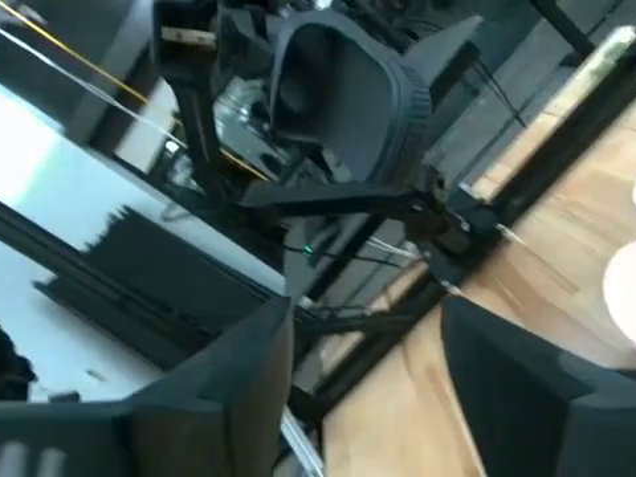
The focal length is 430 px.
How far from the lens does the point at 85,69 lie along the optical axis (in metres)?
3.385

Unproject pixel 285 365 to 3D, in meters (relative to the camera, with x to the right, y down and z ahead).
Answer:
(-0.007, 0.028, 0.094)

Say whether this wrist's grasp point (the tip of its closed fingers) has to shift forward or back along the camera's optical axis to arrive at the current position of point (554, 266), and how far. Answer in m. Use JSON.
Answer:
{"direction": "forward", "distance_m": 0.368}

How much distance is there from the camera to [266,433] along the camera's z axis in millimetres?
80

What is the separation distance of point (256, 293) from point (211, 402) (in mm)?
3495

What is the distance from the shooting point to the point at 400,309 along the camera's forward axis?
25.47 inches

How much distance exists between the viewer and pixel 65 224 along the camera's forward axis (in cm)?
331.9

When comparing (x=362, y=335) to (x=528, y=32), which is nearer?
(x=362, y=335)

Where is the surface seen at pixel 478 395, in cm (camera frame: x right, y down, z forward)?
(3.2, 3.1, 8.4)

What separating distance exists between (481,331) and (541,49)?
3.657 metres

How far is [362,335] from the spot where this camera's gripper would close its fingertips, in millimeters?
639

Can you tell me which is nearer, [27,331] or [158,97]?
[27,331]

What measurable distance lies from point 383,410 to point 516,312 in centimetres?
22.9

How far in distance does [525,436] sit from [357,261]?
94.1 cm

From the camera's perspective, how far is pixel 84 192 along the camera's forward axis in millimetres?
3509

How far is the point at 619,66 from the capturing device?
0.565 m

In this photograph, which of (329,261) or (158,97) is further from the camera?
(158,97)

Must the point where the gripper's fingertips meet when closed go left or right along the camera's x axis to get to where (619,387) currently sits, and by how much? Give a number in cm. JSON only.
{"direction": "right", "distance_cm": 3.0}

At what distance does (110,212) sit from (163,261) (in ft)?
2.082

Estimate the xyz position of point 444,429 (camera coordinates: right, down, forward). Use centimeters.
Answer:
(14.1, 21.3, 47.1)

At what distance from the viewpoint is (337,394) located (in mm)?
699

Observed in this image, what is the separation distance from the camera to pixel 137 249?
336.1 cm

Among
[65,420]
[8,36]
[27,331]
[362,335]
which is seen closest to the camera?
[65,420]

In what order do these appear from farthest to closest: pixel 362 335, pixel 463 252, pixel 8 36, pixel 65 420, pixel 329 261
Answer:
1. pixel 8 36
2. pixel 329 261
3. pixel 362 335
4. pixel 463 252
5. pixel 65 420

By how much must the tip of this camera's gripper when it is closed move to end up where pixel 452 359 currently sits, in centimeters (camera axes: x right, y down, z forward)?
(1.6, 0.9, -1.2)

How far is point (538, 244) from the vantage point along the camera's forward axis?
0.522 m

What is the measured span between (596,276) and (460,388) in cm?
41.2
